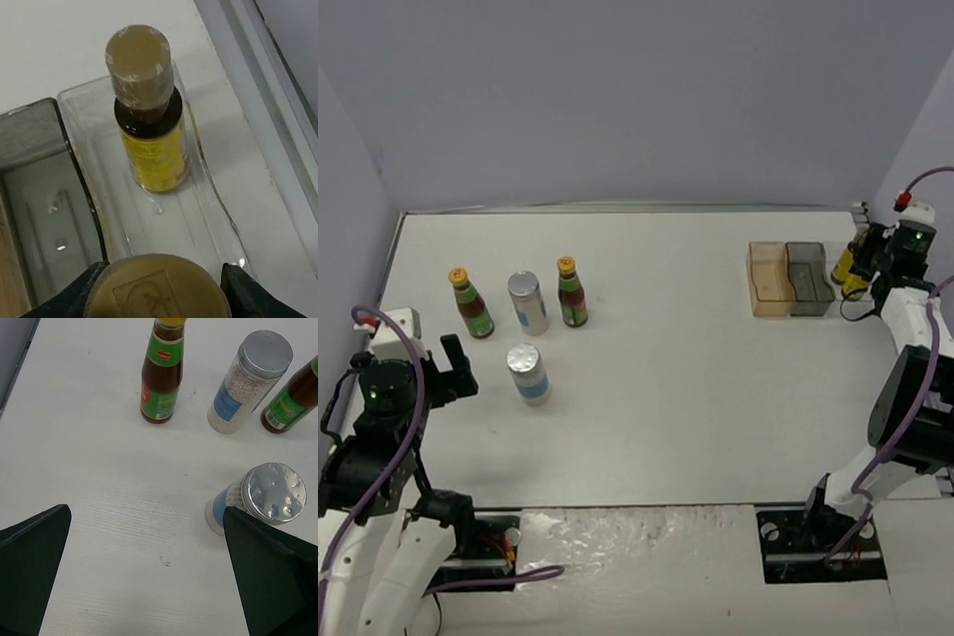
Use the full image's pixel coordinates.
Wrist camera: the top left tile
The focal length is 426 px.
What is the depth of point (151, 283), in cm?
9.0
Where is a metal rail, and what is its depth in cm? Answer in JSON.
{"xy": [299, 171], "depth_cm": 33.8}
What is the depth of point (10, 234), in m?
0.32
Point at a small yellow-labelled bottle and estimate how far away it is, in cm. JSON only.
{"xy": [156, 159], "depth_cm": 24.6}
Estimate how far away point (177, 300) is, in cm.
8.9
